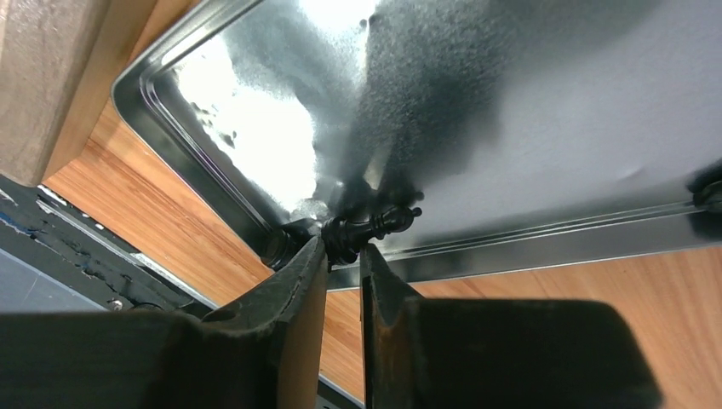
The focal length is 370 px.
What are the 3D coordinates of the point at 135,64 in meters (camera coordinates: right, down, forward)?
(-0.069, -0.043, 0.113)

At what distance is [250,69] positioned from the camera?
0.379ft

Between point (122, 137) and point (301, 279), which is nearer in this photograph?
point (301, 279)

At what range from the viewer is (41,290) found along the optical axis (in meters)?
0.312

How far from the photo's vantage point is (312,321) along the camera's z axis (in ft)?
0.317

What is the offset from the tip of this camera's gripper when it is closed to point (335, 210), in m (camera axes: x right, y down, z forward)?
(-0.003, -0.015, 0.003)

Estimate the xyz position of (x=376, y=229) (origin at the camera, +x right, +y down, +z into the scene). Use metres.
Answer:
(0.007, 0.010, 0.138)

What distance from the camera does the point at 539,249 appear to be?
0.429 ft

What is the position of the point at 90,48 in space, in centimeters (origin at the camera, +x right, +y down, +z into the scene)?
(-7.2, -4.2, 9.7)

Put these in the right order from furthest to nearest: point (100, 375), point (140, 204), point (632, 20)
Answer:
1. point (140, 204)
2. point (632, 20)
3. point (100, 375)

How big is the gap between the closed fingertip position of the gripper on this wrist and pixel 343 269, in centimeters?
2.8

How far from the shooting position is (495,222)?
0.135 m

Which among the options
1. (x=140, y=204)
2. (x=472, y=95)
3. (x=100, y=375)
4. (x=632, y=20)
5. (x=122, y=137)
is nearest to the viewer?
(x=100, y=375)

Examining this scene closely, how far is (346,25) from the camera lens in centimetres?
9.9

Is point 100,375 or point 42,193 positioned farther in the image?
point 42,193

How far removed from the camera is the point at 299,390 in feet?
0.243

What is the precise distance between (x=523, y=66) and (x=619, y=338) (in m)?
0.081

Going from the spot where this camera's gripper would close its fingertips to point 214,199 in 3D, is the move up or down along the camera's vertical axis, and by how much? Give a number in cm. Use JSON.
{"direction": "up", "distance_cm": 1.9}

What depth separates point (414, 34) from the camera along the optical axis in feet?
0.316

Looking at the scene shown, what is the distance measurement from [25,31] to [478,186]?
13.9cm

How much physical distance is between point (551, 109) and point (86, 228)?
0.257m

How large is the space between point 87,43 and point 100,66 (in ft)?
0.051

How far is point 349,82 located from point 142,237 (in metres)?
0.167

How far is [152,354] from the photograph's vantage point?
0.103 feet

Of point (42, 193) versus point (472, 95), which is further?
point (42, 193)

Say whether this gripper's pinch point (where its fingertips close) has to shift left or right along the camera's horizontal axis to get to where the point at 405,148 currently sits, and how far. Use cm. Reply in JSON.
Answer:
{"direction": "right", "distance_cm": 2.2}

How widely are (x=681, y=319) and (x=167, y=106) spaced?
0.217m
